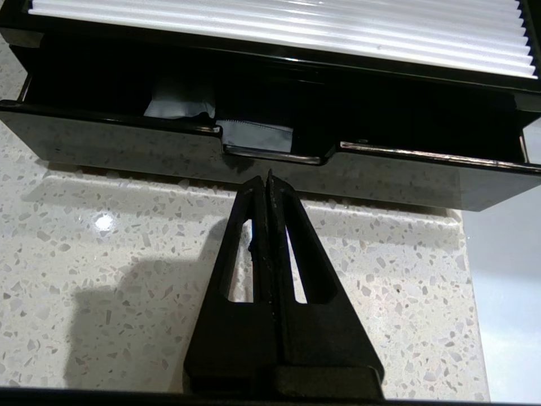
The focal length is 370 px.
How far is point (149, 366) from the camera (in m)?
0.156
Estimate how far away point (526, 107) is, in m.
0.143
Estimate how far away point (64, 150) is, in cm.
16.0
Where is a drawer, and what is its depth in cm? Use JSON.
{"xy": [421, 138], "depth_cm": 16.7}
